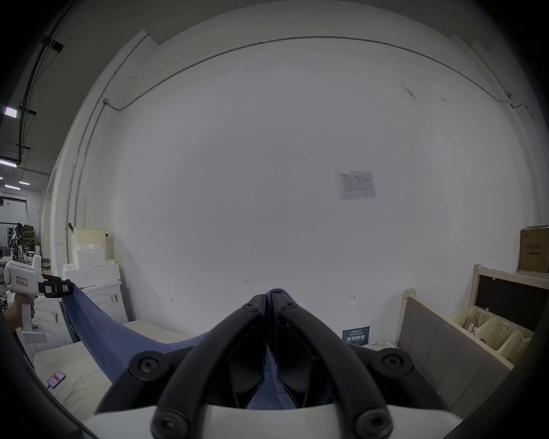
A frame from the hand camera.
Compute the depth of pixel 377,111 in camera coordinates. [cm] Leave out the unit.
86.6
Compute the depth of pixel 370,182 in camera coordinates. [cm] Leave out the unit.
85.4
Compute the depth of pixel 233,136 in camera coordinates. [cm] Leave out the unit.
102.0
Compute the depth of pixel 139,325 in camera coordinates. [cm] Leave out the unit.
88.0
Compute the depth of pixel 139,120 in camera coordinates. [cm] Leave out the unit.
128.8
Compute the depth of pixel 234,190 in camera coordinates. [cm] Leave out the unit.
98.6
